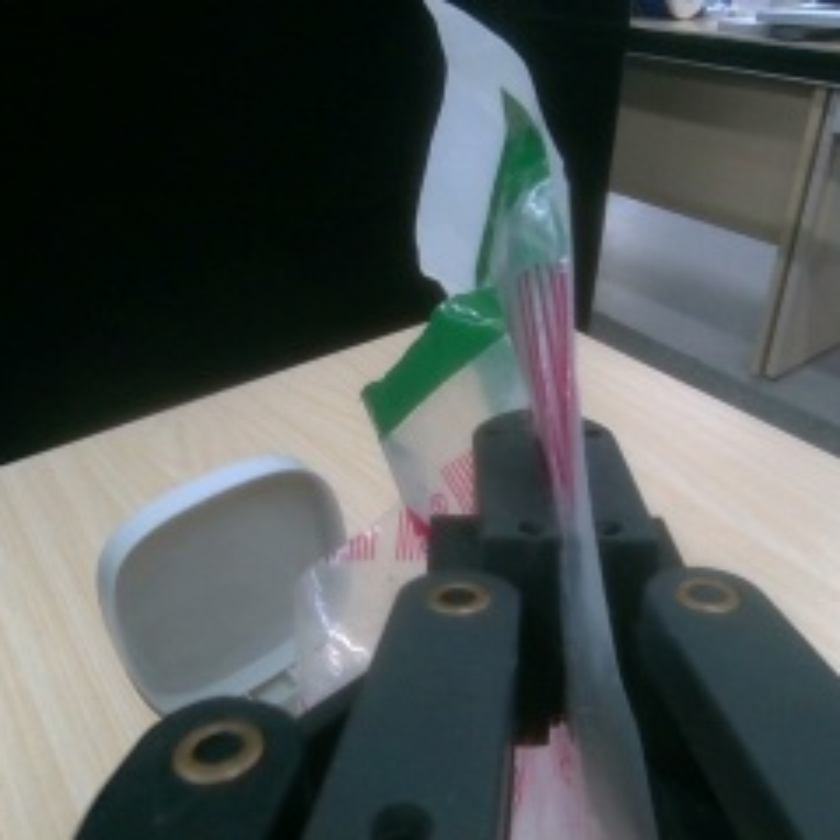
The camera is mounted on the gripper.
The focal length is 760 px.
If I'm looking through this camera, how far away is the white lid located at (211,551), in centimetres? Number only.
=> 21.9
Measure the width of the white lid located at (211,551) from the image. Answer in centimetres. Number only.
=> 7.5
